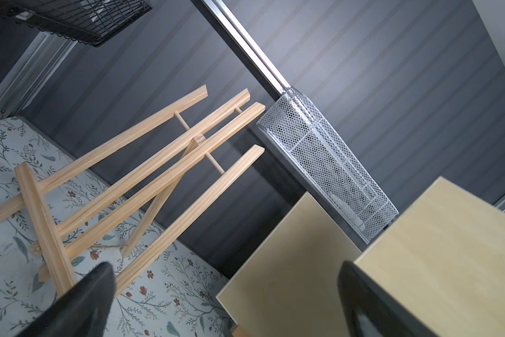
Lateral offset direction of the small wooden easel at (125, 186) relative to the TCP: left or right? Left.
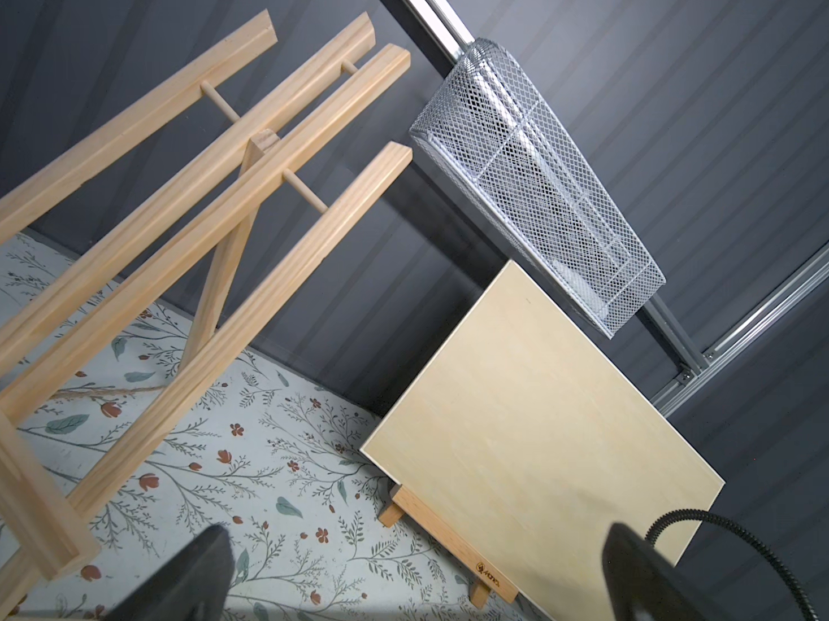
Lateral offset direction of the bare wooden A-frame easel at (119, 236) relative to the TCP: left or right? Left.
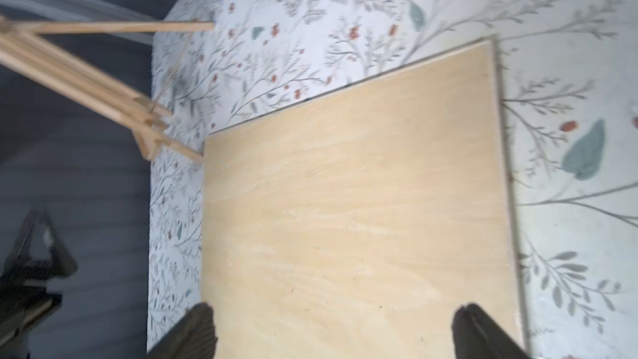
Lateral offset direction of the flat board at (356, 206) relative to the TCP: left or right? Right.
